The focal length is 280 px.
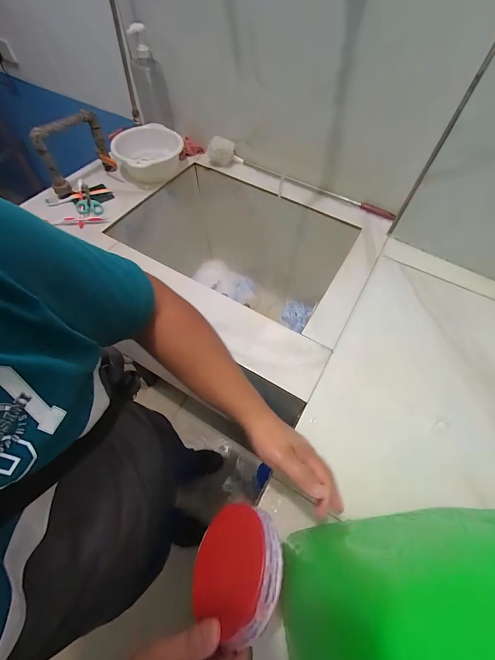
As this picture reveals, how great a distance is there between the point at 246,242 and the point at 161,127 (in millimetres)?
461

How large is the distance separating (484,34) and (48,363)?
3.313ft

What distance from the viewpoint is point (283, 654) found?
1.247 feet

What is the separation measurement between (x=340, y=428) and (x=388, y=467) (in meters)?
0.110

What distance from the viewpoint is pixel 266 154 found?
0.920m

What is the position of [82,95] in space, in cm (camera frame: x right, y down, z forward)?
(-66.7, -94.4, 114.0)

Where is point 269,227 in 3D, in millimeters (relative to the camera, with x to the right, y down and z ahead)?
(83, -385, 1061)

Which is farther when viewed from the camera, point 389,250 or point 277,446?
point 389,250

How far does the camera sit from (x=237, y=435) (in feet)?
4.321

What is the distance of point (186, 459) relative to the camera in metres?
1.258

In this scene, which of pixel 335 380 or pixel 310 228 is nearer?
pixel 335 380

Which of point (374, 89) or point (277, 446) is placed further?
point (374, 89)

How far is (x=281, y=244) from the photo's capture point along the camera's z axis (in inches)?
44.29

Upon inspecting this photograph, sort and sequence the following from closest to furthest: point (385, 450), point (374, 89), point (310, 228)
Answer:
point (385, 450), point (374, 89), point (310, 228)

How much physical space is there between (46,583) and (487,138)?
91.5 centimetres

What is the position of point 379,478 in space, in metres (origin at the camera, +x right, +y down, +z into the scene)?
(0.258, 0.291, 0.554)

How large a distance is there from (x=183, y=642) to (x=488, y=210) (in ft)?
2.933

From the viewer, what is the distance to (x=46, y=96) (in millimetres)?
1243

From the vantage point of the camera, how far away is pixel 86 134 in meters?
0.786

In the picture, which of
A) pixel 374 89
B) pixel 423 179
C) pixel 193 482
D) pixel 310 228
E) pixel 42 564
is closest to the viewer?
pixel 42 564

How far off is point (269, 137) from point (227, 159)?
0.143 meters

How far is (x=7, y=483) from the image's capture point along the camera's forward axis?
19.6 cm

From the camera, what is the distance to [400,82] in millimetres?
700
